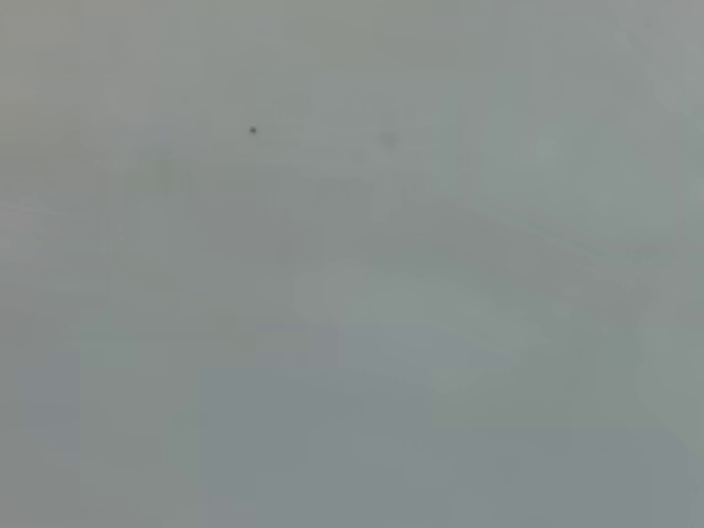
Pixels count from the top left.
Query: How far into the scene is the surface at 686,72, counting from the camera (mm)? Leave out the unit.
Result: 544
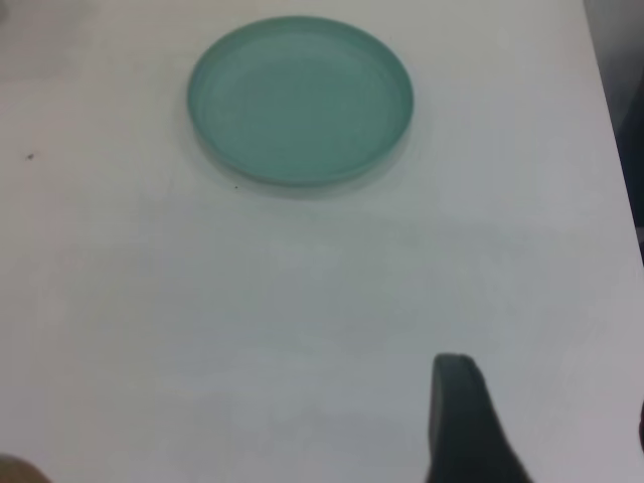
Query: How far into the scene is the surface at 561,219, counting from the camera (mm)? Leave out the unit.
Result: 520
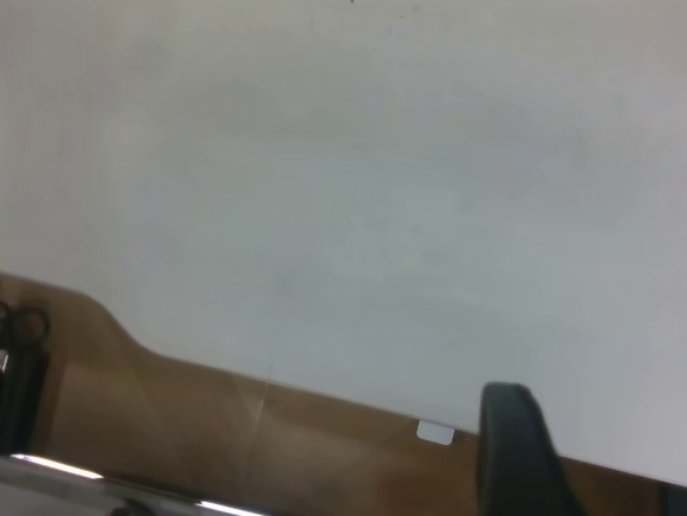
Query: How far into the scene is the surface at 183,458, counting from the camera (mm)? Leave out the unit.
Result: 1229
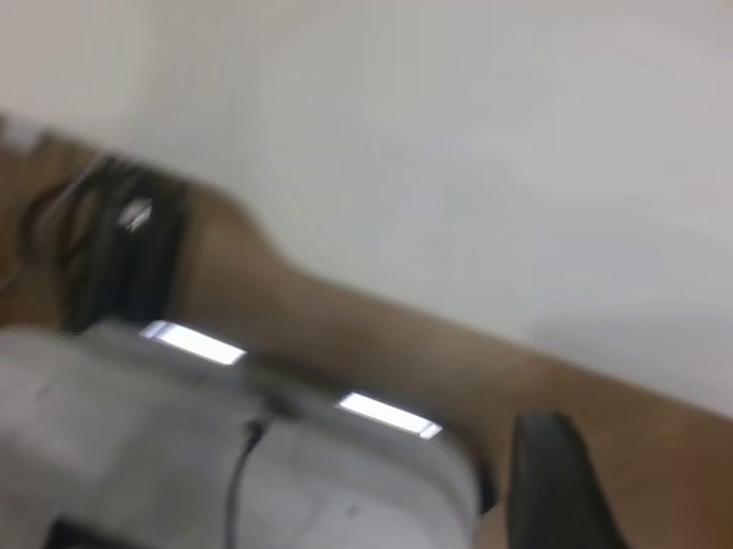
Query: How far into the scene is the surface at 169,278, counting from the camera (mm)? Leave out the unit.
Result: 1328
